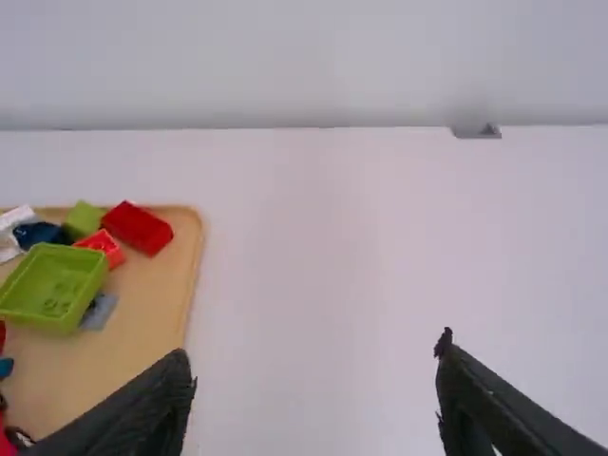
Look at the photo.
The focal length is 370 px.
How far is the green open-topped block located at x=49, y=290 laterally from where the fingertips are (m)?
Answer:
Left 0.210 m.
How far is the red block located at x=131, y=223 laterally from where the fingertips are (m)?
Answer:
Left 0.175 m.
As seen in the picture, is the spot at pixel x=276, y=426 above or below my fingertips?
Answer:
Below.
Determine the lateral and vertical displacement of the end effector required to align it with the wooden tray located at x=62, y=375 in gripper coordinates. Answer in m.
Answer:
Left 0.192 m, down 0.150 m.
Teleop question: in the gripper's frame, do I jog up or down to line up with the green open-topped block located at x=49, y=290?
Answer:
Down.
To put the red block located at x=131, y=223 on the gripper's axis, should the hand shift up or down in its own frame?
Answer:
Down.
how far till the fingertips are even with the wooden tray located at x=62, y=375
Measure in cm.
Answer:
Approximately 13.3 cm.
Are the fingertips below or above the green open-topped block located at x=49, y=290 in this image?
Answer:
Below.
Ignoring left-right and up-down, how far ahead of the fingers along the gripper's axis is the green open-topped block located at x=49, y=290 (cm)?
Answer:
Approximately 17.3 cm.
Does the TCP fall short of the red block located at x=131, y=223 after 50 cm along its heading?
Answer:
No.
